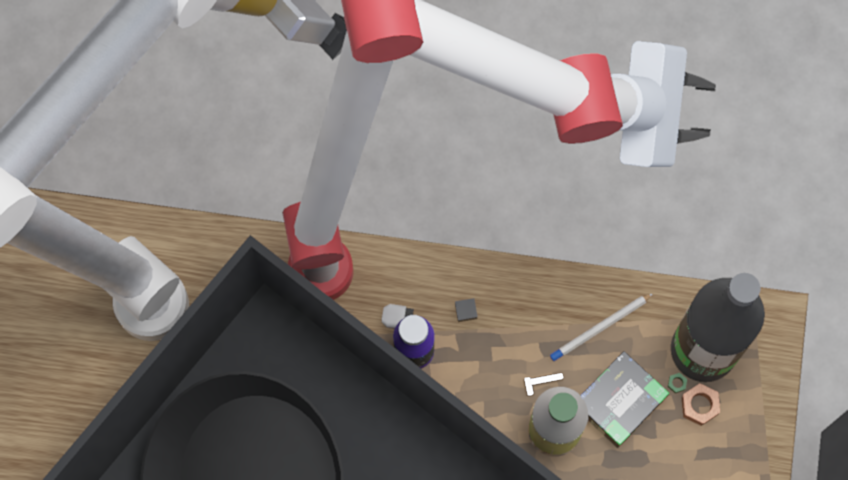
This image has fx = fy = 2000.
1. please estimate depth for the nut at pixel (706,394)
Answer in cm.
Approx. 222 cm
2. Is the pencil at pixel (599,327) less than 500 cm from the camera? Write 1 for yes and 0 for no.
1
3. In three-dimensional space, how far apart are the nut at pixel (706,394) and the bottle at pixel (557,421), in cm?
Approx. 22 cm
